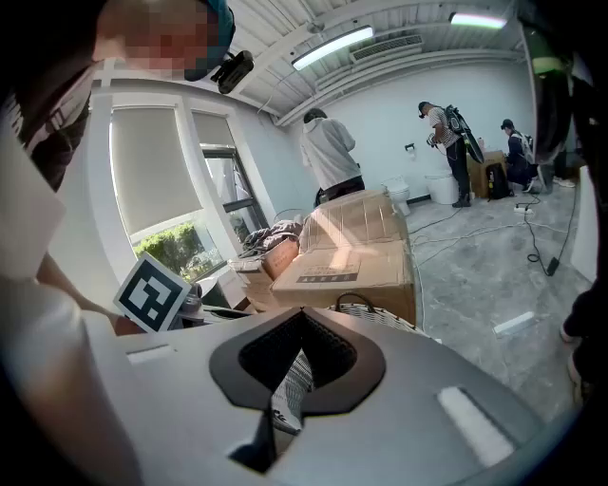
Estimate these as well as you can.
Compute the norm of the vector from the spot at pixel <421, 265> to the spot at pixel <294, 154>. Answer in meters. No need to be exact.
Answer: 3.1
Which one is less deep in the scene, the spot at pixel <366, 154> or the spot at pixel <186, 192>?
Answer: spot at pixel <186, 192>
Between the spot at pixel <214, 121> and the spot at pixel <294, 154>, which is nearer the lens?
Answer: spot at pixel <214, 121>
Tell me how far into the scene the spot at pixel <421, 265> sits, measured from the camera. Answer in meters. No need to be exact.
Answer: 0.9
